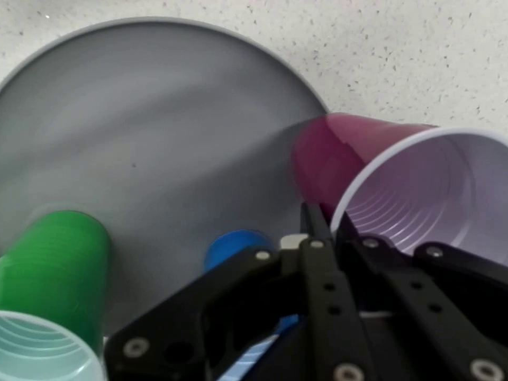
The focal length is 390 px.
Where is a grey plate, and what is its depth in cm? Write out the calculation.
Position in the image: (134, 134)
Endpoints: (76, 33), (202, 262)
Apparent size = sqrt((202 - 76)^2 + (262 - 33)^2) = 261 px
Physical size ≈ 18.4 cm
Distance = focal length * physical size / apparent size = 390 * 18.4 / 261 = 27.5 cm
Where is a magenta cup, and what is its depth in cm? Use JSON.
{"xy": [428, 183], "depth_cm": 21.7}
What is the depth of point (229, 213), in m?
0.298
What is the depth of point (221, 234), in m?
0.306
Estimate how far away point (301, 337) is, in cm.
9.0
